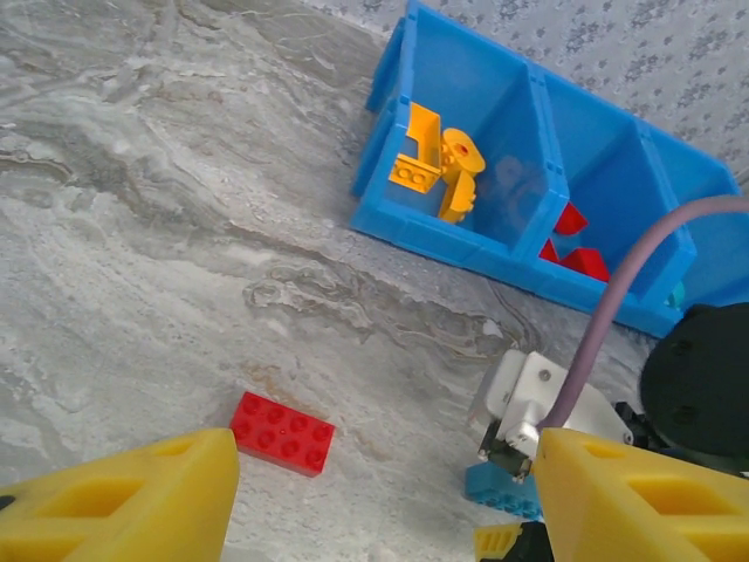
To move the view from the red brick seen at [282, 432] over to the light blue brick seen at [503, 489], should the camera pan right or left?
right
Which way, left or right, should a helper shove the light blue brick seen at [503, 489], as seen by the camera, so the gap between it and the gripper grows?
right
